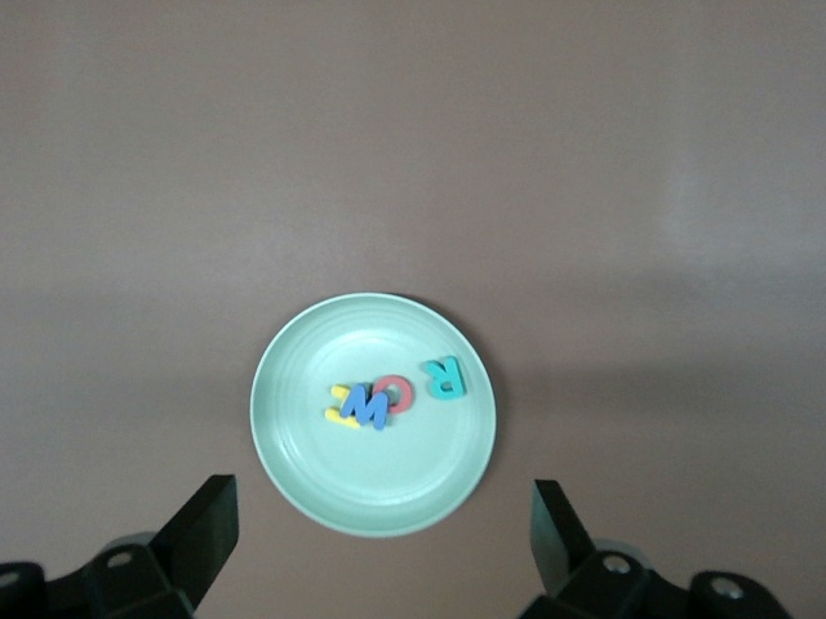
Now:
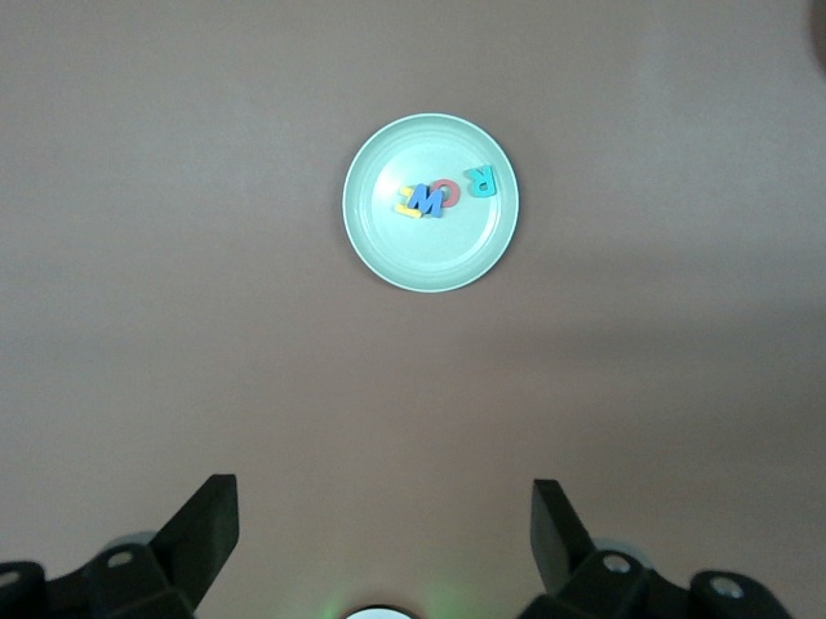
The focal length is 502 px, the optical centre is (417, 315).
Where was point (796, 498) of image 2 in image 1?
out of view
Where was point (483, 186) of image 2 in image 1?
[446, 385]
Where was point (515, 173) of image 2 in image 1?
[488, 367]
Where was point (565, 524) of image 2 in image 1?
on the gripper
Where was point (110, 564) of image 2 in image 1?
on the gripper
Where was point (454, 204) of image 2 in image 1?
[408, 408]
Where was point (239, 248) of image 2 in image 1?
[125, 461]
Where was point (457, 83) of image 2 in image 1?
[406, 246]
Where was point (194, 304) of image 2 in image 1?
[67, 535]
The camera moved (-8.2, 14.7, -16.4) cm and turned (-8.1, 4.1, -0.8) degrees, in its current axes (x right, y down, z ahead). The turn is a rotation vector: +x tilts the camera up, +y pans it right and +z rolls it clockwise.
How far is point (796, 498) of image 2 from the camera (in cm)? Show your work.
Match in image 1: out of view, so can't triangulate
Estimated depth ≈ 66.3 cm
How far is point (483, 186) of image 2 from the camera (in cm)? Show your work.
Match in image 1: (446, 385)
Lens distortion: small
Without the rotation = (446, 385) rotated by (8.1, -4.1, 0.8) degrees = (409, 314)
Parallax in y = 314 - 186 = 128 px
Pixels from centre = 314 - 315 = -1 px
Depth = (focal length · move down - pixels from centre · move ahead) / parallax = (502 · 14.7 - (-1) · (-16.4)) / 128 = (7379.4 - 16.4) / 128 = 7363 / 128 = 57.5 cm
